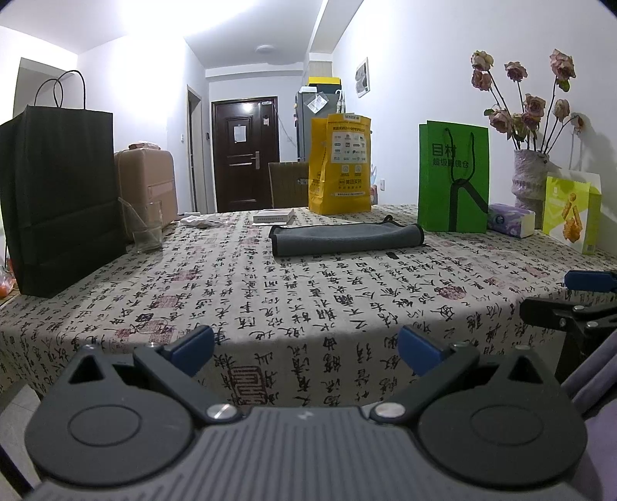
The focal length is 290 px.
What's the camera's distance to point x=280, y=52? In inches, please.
140.1 inches

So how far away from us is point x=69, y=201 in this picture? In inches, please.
14.8 inches

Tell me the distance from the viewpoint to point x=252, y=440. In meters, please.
0.049 meters

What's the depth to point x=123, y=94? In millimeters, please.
2340 millimeters

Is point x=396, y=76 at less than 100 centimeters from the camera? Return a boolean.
False

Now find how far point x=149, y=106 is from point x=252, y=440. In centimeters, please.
336.7 centimeters

